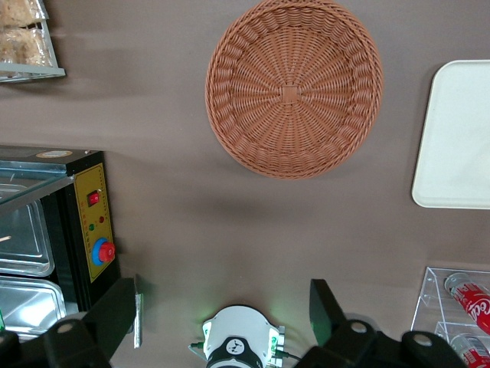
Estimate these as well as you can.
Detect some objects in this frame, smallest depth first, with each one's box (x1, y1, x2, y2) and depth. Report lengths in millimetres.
1. round wicker basket: [205, 0, 383, 179], 529 mm
2. packaged bread: [4, 28, 53, 67], 530 mm
3. red soda bottle: [444, 272, 490, 335], 544 mm
4. white rectangular tray: [412, 61, 490, 209], 556 mm
5. black toaster oven: [0, 146, 120, 339], 557 mm
6. metal tray: [0, 201, 54, 277], 585 mm
7. metal tray: [0, 276, 66, 340], 623 mm
8. clear plastic bin: [411, 267, 490, 349], 660 mm

